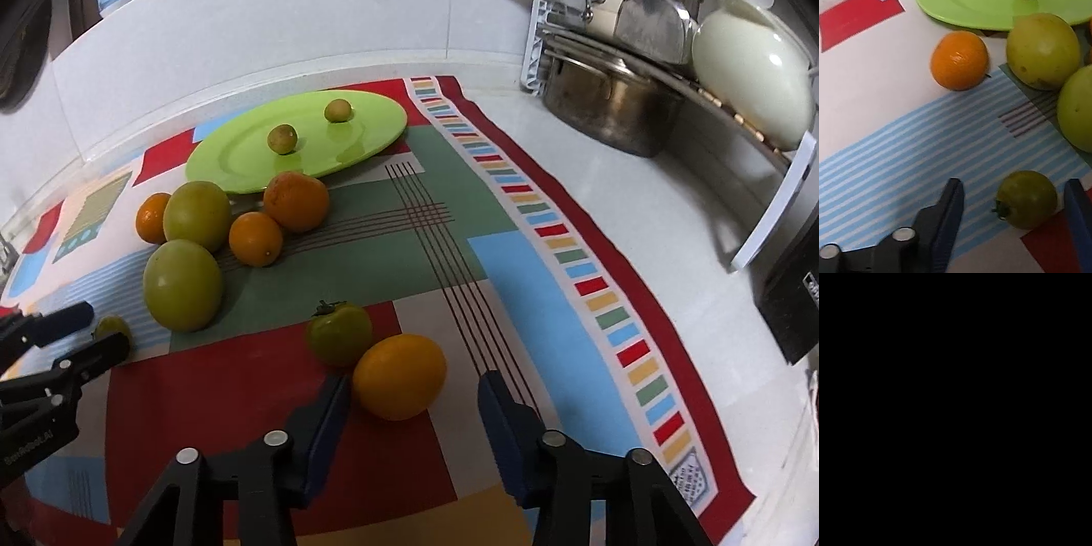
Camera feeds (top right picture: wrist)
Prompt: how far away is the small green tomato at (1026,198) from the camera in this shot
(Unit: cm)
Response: Roughly 11.1 centimeters from the viewpoint.

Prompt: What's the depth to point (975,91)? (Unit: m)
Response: Close to 0.181 meters.

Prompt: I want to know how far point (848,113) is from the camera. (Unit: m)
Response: Around 0.194 meters.

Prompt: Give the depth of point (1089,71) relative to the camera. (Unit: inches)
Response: 4.7 inches from the camera.

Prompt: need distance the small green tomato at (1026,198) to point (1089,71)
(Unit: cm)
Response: Roughly 7.1 centimeters in a straight line.

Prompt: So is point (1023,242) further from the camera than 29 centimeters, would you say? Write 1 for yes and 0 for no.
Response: 0

